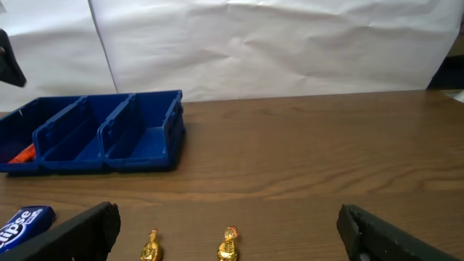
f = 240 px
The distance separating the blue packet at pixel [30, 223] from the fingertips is 307 millimeters.
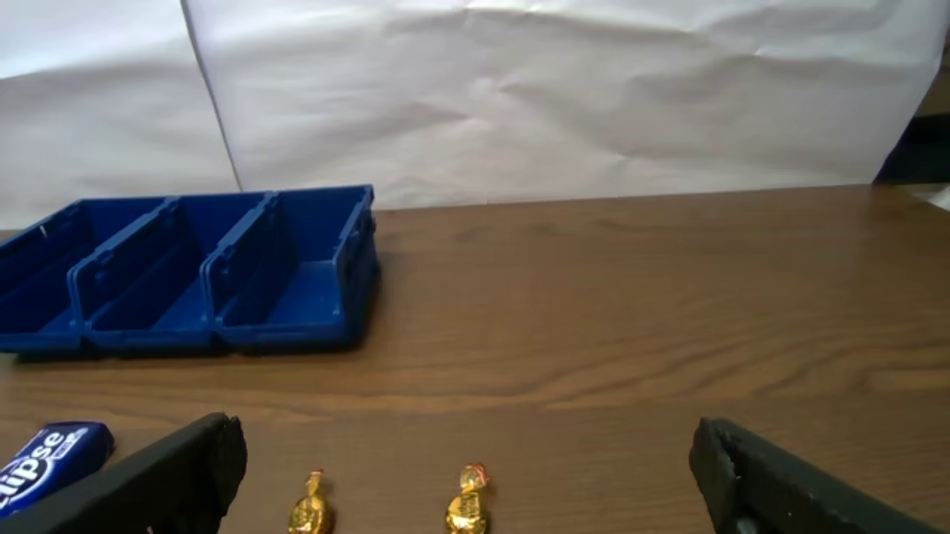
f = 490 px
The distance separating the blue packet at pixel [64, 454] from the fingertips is 308 millimeters.
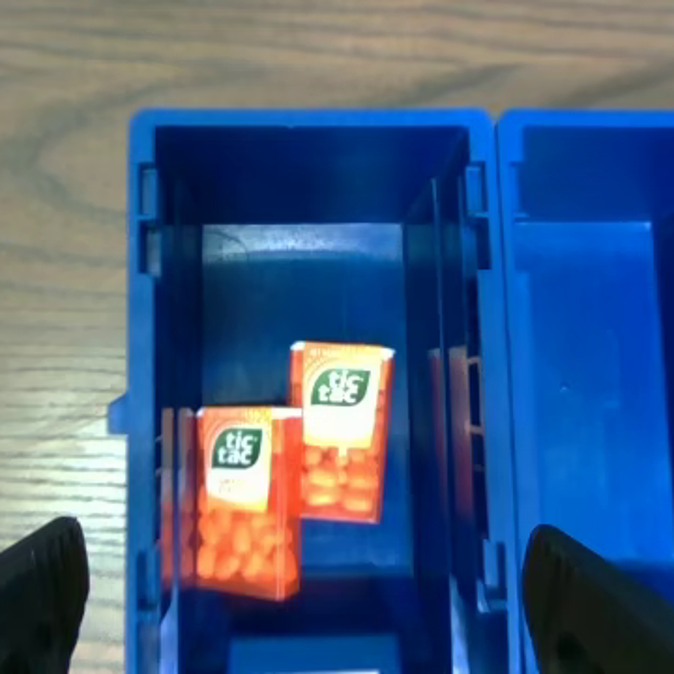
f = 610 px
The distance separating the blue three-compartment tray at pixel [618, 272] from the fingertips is 204 millimeters.
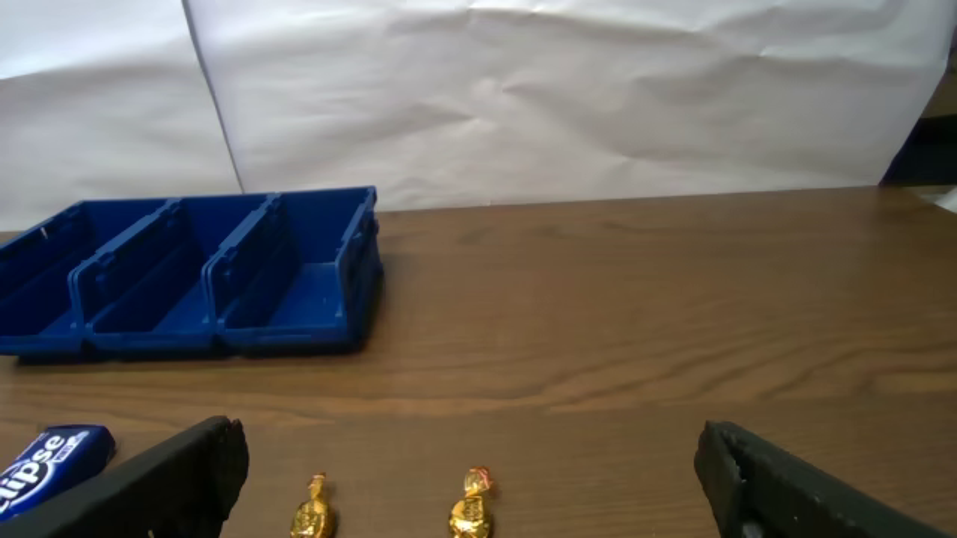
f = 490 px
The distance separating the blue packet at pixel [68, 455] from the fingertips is 309 millimeters.
